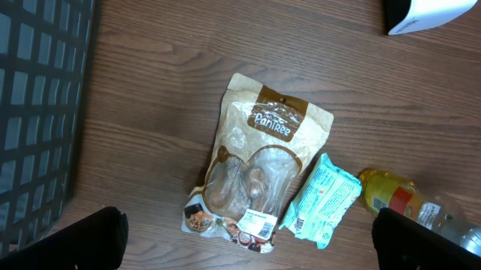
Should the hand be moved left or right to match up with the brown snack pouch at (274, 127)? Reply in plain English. In this image, the brown snack pouch sits on the gripper's right.
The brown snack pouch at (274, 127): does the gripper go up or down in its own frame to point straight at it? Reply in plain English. To aim directly at the brown snack pouch at (274, 127), the end effector must shift, in its own frame, down.
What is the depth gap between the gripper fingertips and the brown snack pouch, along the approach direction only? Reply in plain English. The forward offset of the brown snack pouch from the gripper's fingertips along the gripper's axis is 23.6 cm.
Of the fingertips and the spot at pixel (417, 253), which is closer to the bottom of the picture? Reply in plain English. The spot at pixel (417, 253) is closer to the bottom edge than the fingertips.
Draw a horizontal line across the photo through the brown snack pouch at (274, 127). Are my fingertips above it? No.
